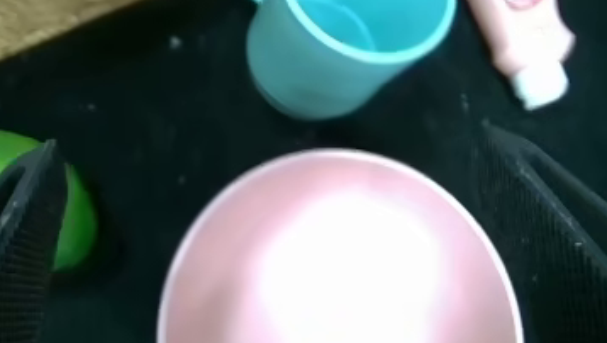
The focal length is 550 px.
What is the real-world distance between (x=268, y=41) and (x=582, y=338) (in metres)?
0.200

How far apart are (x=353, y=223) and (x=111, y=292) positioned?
0.407 feet

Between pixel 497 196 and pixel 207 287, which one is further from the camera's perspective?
pixel 207 287

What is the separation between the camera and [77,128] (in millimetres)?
275

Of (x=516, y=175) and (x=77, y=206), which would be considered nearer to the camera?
(x=516, y=175)

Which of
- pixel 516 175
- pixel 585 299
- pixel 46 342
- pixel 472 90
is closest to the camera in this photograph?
pixel 585 299

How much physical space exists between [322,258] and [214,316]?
63mm

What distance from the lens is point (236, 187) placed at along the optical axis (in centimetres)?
21.8

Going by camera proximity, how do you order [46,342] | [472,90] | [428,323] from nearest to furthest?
[46,342] < [428,323] < [472,90]

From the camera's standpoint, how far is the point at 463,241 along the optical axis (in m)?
0.253

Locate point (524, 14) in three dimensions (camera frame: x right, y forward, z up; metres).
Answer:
(0.131, 0.349, 0.094)

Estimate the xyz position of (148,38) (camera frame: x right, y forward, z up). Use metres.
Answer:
(-0.088, 0.300, 0.075)

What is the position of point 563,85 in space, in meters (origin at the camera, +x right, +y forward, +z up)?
(0.153, 0.350, 0.051)

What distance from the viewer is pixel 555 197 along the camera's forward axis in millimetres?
104

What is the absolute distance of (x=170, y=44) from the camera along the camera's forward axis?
11.93 inches

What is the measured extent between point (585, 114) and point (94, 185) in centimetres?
30.8

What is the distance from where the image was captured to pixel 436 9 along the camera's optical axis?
0.830 feet

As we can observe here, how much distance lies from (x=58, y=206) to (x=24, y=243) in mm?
19

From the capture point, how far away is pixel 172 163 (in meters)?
0.286

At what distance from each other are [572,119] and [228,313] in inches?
10.01

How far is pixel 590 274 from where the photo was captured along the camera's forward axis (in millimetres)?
89

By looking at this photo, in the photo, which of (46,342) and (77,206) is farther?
(46,342)

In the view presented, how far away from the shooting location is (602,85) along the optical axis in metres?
0.388
